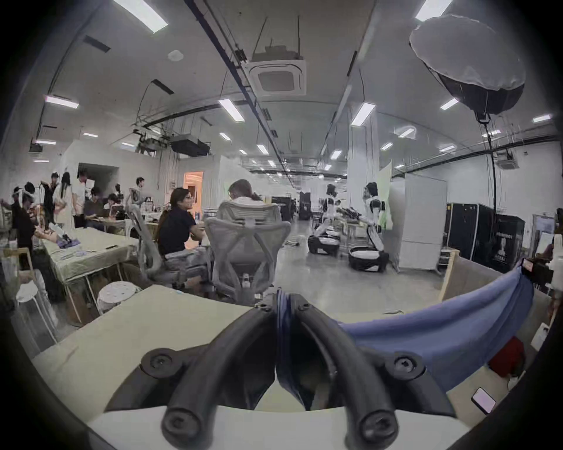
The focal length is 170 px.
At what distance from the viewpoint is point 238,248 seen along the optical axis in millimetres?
1051

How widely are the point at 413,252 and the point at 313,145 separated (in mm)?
6172

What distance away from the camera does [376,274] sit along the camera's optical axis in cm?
244.2

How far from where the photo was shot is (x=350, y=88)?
3.05 meters

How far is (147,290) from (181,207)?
0.82 m

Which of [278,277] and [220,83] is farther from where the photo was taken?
[220,83]

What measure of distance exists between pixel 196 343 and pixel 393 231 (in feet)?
11.33

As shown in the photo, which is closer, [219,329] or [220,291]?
[219,329]

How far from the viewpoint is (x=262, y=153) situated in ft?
23.14

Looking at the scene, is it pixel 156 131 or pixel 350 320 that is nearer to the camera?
pixel 350 320

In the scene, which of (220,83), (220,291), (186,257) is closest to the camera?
(220,291)

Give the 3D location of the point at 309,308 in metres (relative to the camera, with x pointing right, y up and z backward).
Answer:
(0.015, -0.046, -0.084)

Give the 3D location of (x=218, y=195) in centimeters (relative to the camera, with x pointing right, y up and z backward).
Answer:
(-248.2, 116.2, -610.4)

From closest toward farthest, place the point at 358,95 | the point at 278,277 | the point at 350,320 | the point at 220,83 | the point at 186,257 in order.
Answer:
the point at 350,320 → the point at 186,257 → the point at 278,277 → the point at 220,83 → the point at 358,95

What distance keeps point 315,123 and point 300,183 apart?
267.2 cm

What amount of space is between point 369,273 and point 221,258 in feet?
7.97

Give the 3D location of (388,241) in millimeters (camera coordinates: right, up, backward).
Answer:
(2209, -338, -3001)

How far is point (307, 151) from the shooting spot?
7.40m

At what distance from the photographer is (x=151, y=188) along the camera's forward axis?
17.131ft

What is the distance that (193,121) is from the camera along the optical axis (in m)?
5.22

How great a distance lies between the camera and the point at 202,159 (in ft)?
19.68

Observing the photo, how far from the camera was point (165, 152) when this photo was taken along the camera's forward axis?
5411 millimetres

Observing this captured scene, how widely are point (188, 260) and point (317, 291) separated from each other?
149.9cm
